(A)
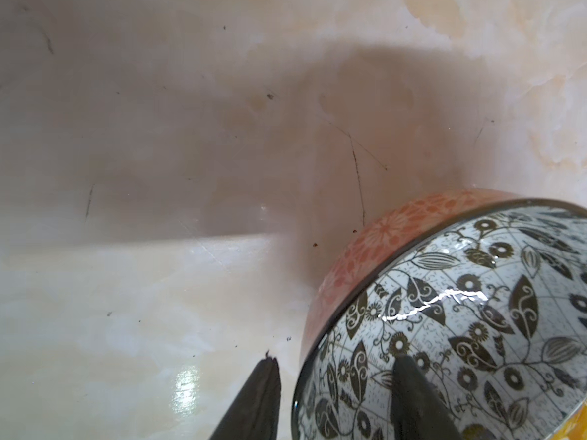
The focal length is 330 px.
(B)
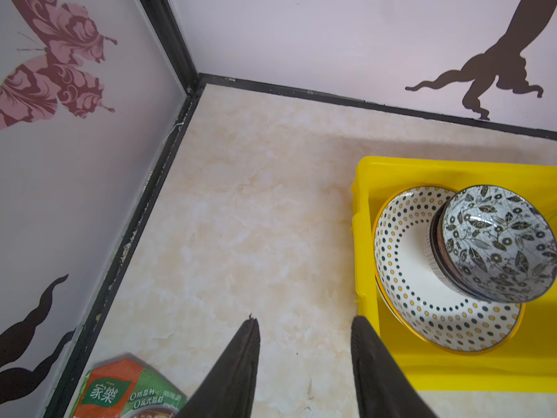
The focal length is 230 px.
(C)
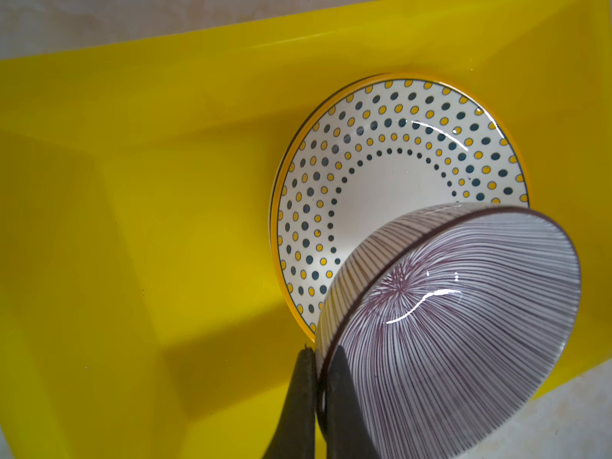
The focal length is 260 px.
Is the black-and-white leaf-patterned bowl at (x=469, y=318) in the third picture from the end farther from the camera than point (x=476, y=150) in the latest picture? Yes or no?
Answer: no
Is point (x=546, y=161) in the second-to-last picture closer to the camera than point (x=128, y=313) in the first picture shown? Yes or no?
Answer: no
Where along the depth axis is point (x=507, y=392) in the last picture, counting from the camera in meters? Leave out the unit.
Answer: 0.125
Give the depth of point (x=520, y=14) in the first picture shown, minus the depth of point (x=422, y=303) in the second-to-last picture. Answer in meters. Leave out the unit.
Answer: -0.182
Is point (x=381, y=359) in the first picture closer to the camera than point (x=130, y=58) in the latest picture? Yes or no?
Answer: no
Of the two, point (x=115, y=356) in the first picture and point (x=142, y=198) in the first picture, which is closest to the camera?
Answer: point (x=142, y=198) in the first picture
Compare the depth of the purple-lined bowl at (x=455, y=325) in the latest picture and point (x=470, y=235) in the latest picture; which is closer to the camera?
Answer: point (x=470, y=235) in the latest picture
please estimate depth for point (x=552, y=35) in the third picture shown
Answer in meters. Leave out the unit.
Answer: 0.175
